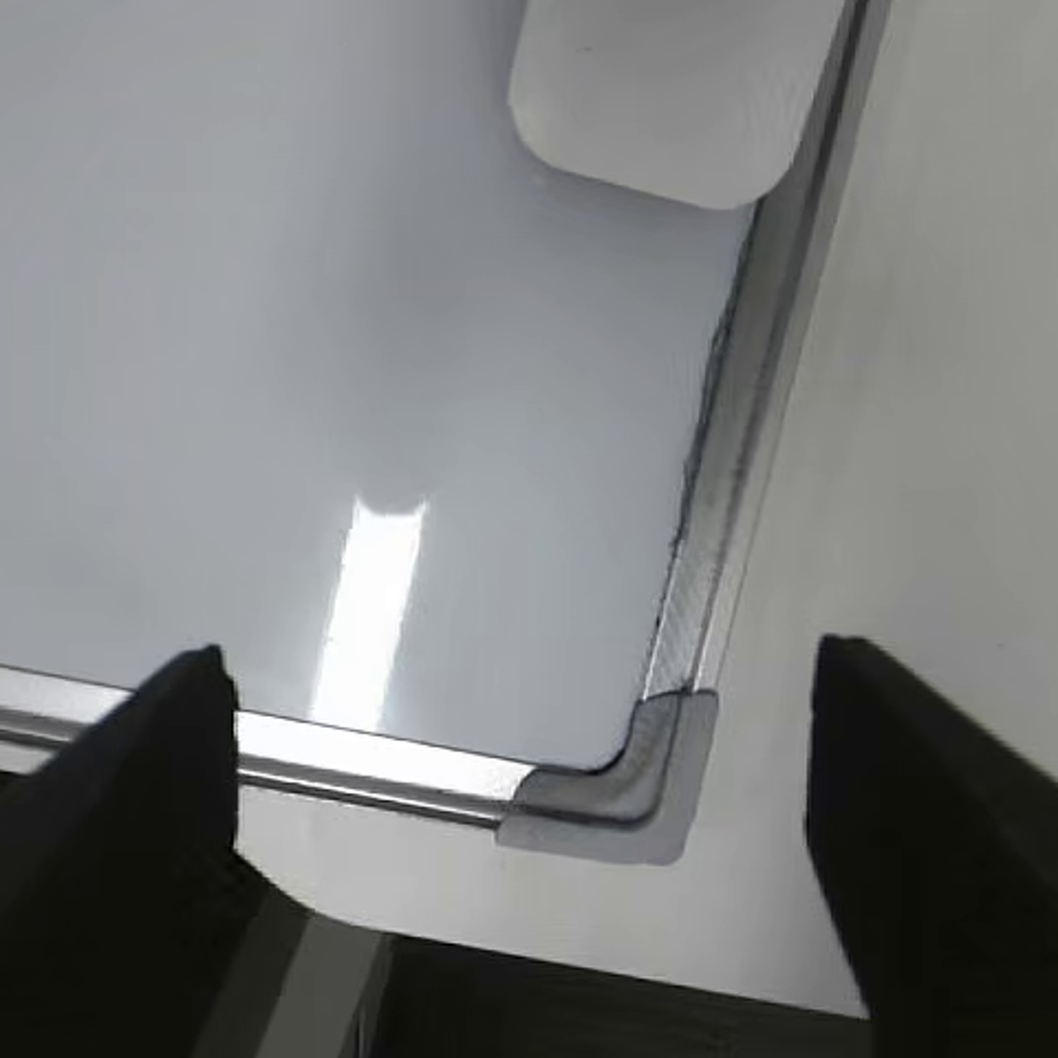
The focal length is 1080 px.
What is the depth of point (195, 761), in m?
0.104
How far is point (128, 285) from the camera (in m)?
0.254
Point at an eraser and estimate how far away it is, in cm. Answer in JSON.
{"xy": [668, 100], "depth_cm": 23.5}
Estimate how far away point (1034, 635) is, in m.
0.279
